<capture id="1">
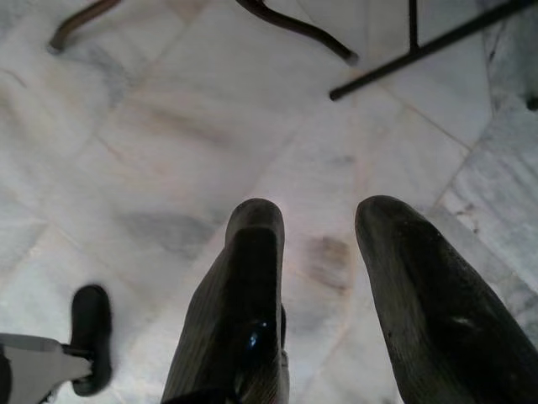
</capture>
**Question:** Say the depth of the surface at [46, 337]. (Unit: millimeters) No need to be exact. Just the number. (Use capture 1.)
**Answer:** 630

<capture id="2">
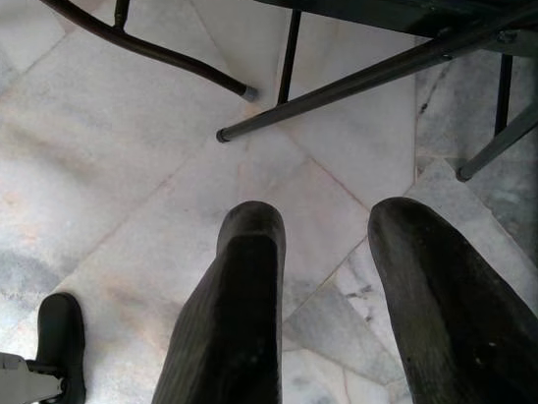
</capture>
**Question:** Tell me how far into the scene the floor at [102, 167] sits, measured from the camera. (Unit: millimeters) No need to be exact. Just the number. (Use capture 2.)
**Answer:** 673

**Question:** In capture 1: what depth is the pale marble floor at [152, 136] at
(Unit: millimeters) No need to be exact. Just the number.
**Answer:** 674

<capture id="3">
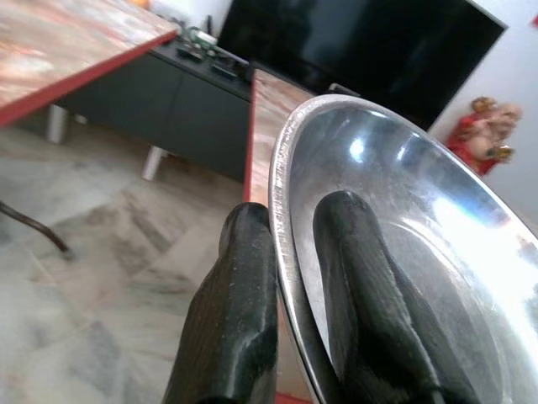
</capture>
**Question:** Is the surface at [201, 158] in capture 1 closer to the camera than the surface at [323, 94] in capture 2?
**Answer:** nope

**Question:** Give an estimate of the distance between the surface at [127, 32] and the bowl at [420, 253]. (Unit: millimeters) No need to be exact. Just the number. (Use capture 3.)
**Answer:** 722

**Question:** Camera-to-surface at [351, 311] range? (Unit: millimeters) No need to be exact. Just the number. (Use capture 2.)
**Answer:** 656

